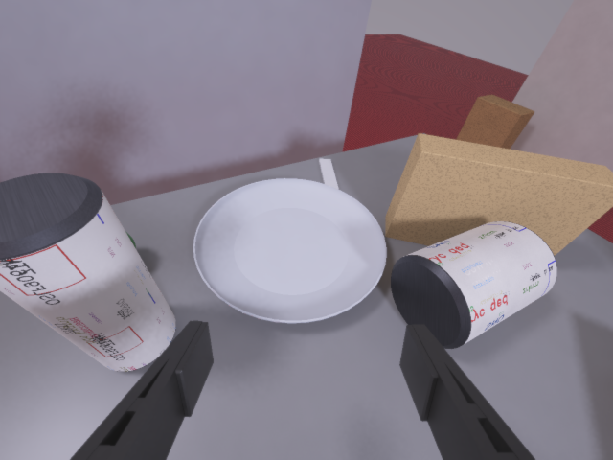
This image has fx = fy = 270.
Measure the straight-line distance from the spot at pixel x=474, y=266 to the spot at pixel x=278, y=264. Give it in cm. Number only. 16
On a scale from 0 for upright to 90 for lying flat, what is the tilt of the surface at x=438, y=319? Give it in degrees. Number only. 0
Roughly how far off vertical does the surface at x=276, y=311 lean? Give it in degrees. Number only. 64
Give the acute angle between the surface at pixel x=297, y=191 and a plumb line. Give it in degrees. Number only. 63
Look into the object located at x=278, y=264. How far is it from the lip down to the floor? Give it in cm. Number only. 2
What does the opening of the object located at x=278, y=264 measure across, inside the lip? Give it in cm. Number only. 19
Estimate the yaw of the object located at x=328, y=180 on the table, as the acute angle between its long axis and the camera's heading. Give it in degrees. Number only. 9
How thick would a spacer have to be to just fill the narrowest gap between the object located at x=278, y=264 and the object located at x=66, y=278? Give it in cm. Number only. 3
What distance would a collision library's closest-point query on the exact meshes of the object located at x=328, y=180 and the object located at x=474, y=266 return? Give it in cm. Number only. 15
